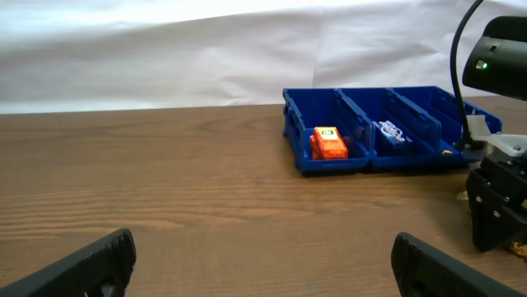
<question>With respect to the gripper, is the blue-white candy at pixel (391, 131) located on the left or on the right?</question>
<answer>right</answer>
<question>Along the direction of approach, how far does the blue-white candy at pixel (391, 131) lie ahead of the tips in centimetres? Number only.</question>
<answer>32.7</answer>
